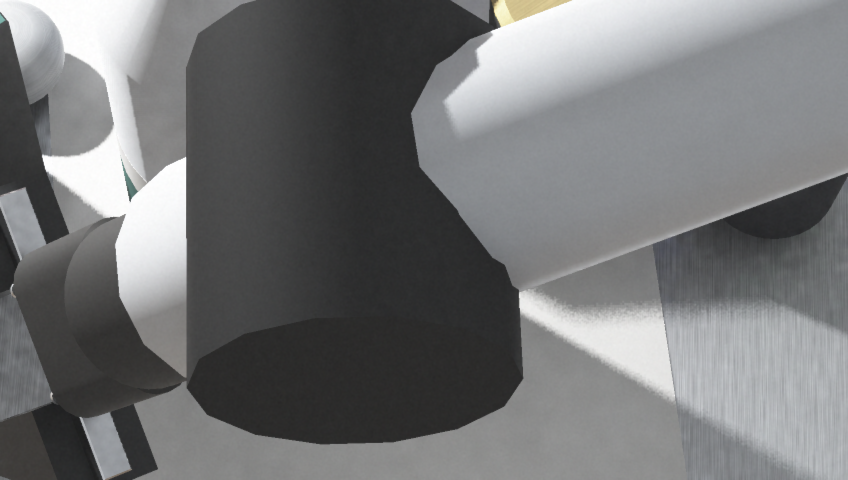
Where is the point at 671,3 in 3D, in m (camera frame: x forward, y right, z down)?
(0.766, 0.061, -0.058)

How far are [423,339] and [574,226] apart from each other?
4.8cm

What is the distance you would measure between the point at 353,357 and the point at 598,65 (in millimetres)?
94

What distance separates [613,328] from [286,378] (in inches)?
17.24

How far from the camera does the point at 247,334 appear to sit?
752 mm

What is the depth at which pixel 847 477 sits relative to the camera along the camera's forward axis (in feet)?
3.860

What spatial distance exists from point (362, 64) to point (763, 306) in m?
0.462

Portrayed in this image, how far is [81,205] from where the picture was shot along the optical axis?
4.019 feet

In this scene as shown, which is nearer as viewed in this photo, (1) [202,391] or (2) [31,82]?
(1) [202,391]

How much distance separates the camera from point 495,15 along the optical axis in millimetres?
1141

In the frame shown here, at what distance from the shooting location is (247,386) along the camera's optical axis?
0.782 metres

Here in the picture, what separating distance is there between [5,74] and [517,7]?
0.614 ft

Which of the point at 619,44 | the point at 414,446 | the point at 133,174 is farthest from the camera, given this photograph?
the point at 414,446

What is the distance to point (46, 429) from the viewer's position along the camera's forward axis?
93.6cm

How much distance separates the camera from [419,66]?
77.9 cm

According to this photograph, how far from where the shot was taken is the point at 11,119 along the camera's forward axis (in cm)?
113.1

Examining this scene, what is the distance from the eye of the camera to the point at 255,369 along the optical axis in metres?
0.772

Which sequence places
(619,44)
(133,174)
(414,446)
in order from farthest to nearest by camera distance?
(414,446), (133,174), (619,44)

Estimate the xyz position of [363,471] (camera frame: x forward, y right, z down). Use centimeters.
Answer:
(117.7, -2.3, 8.7)

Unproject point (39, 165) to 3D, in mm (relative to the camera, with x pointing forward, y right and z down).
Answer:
(1173, -145, -28)

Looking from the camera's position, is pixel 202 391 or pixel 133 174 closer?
pixel 202 391

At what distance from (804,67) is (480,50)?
0.269 ft
